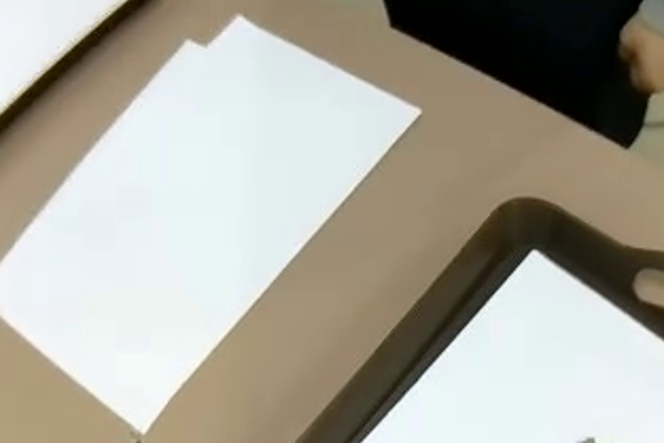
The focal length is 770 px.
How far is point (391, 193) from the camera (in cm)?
55.9
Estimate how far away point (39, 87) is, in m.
0.668
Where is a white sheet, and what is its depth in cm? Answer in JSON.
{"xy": [41, 5], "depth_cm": 74.0}
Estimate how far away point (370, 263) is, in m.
0.536
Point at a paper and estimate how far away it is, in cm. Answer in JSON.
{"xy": [249, 140], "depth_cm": 60.7}
